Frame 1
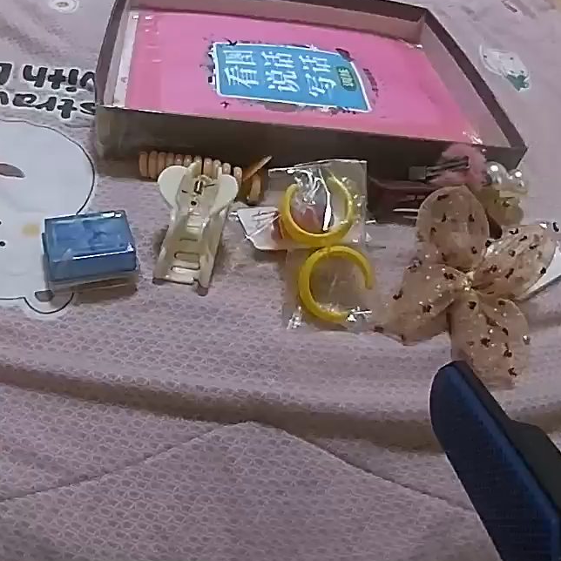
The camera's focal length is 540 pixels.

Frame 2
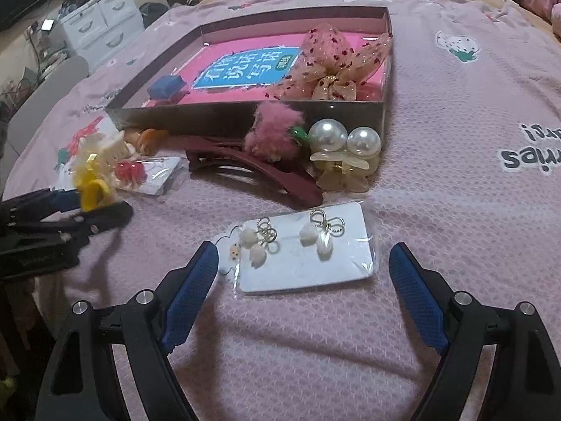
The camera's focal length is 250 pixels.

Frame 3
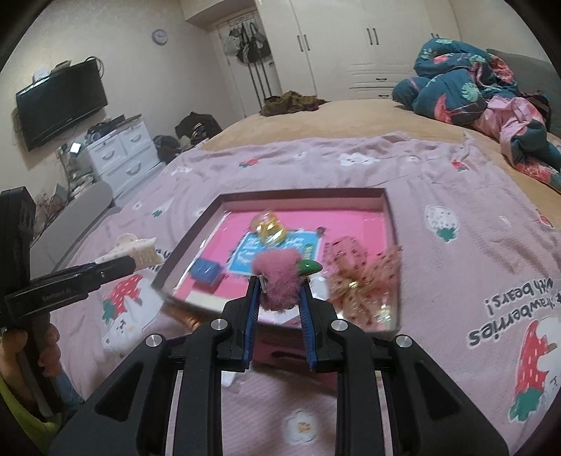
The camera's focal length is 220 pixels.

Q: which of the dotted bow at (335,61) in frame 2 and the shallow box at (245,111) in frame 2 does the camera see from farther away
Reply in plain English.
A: The more distant is the dotted bow.
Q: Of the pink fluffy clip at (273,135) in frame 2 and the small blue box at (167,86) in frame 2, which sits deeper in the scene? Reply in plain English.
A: The small blue box is further away.
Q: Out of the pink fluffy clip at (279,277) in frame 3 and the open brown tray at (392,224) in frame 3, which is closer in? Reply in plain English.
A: The pink fluffy clip, it seems.
